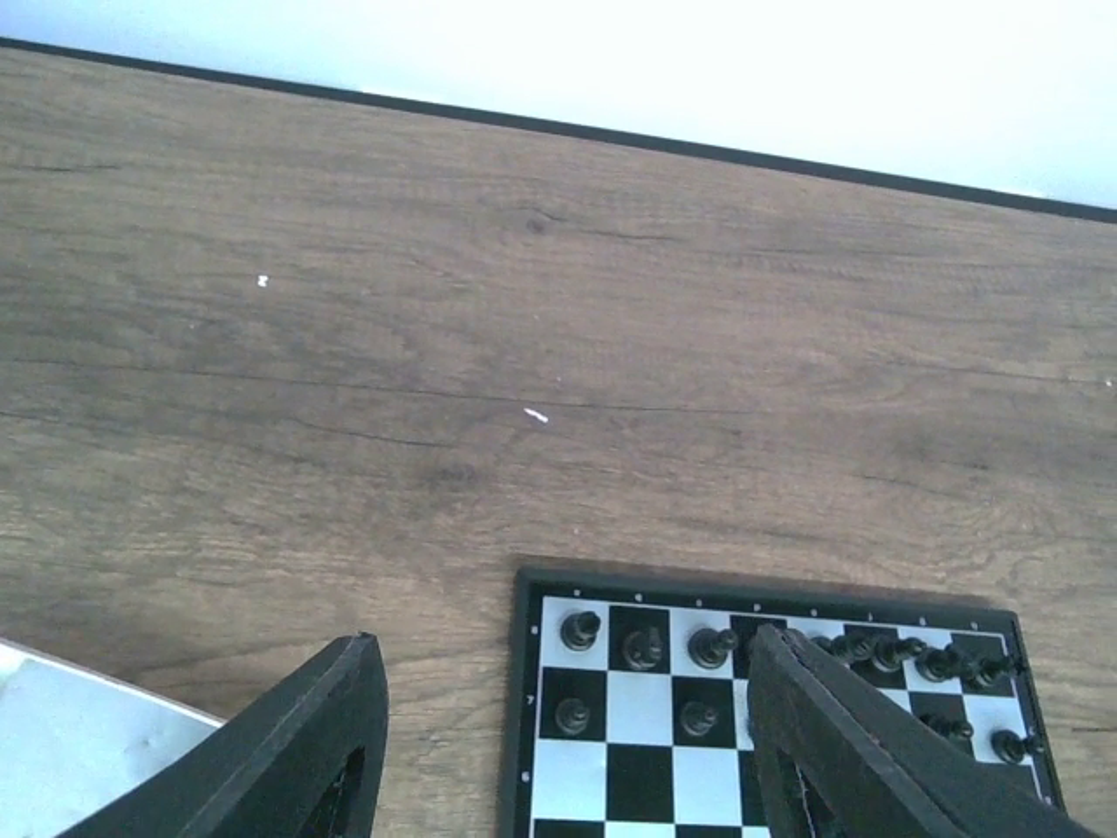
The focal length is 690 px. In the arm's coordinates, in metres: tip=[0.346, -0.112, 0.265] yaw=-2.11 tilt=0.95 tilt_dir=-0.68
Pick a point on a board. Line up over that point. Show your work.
Board: at (622, 772)
Spot straight below the gripper: (468, 759)
Error right in the picture ~ 0.068 m
Error up in the picture ~ -0.007 m
Picture right, in the arm's axes = (cos(yaw), sin(yaw)) = (cos(-2.11), sin(-2.11)) = (-0.513, -0.858)
Picture up, in the arm's axes = (-sin(yaw), cos(yaw)) = (0.858, -0.513)
Move = error right * picture right + error up * picture up = 0.068 * (-0.513, -0.858) + (-0.007) * (0.858, -0.513) = (-0.041, -0.055) m
New position = tip + move = (0.346, -0.112) + (-0.041, -0.055) = (0.305, -0.167) m
Distance to move = sqrt((-0.041)**2 + (-0.055)**2) = 0.069 m
Lined up before moving (within 0.02 m)? 0.069 >= 0.02, so no
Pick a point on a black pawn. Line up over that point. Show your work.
Black pawn: at (711, 646)
Spot straight below the gripper: (468, 759)
Error right in the picture ~ 0.112 m
Error up in the picture ~ 0.047 m
Picture right, in the arm's axes = (cos(yaw), sin(yaw)) = (cos(-2.11), sin(-2.11)) = (-0.513, -0.858)
Picture up, in the arm's axes = (-sin(yaw), cos(yaw)) = (0.858, -0.513)
Move = error right * picture right + error up * picture up = 0.112 * (-0.513, -0.858) + 0.047 * (0.858, -0.513) = (-0.017, -0.120) m
New position = tip + move = (0.346, -0.112) + (-0.017, -0.120) = (0.329, -0.232) m
Distance to move = sqrt((-0.017)**2 + (-0.120)**2) = 0.121 m
Lined up before moving (within 0.02 m)? 0.121 >= 0.02, so no
